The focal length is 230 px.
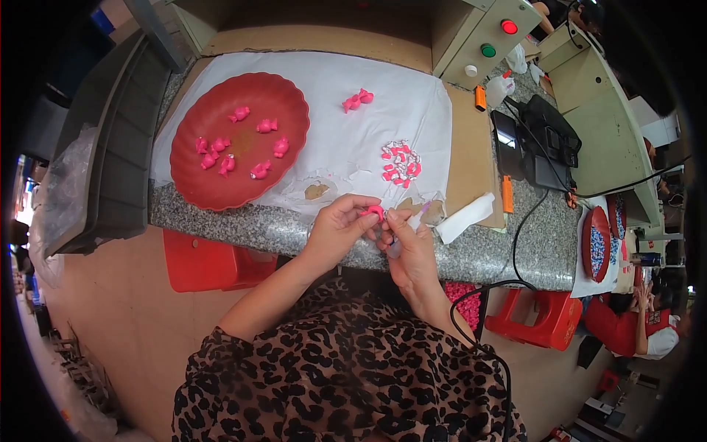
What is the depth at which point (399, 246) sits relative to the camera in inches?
11.74

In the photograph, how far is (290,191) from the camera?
0.331 meters

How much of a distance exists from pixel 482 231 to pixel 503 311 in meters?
1.045

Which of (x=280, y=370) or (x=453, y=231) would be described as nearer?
(x=280, y=370)

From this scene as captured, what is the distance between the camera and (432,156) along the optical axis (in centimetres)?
35.4

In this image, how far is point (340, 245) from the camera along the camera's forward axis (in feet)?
0.941

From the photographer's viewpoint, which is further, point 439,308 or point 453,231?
point 453,231

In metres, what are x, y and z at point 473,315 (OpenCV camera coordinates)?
(0.649, 0.425, 1.097)

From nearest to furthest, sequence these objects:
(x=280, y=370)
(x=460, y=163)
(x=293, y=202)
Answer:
1. (x=280, y=370)
2. (x=293, y=202)
3. (x=460, y=163)

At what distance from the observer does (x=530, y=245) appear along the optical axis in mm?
397

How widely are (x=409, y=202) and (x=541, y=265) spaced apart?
0.377 meters

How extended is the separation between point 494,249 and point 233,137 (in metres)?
0.531

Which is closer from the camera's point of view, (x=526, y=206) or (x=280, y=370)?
(x=280, y=370)

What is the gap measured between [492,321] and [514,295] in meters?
0.211

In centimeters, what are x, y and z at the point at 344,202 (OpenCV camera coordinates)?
(-1.7, -4.7, 28.9)

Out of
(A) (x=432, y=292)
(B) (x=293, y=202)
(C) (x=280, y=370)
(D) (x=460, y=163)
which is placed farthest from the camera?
(D) (x=460, y=163)

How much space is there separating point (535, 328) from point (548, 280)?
69.6 cm

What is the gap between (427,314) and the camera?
31.1 cm

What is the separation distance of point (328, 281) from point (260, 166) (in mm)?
267

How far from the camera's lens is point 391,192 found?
1.139 feet

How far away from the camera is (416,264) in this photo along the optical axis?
11.01 inches

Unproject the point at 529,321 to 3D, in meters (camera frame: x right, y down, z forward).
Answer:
(1.316, 0.625, 1.283)

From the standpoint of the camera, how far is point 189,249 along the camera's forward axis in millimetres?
564
